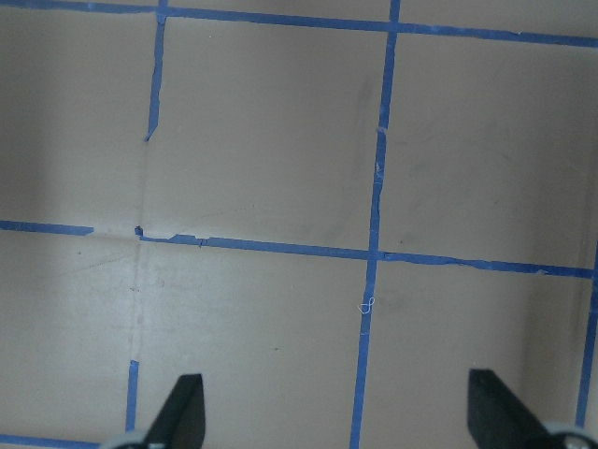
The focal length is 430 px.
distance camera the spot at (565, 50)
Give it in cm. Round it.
approx. 45 centimeters
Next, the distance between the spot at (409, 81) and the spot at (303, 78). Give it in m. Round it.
approx. 0.11 meters
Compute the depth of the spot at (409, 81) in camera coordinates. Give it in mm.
approx. 455 millimeters
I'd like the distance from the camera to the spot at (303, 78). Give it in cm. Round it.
approx. 46 centimeters
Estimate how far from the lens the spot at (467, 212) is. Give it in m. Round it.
approx. 0.46 meters
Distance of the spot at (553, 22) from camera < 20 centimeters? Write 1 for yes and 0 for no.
0
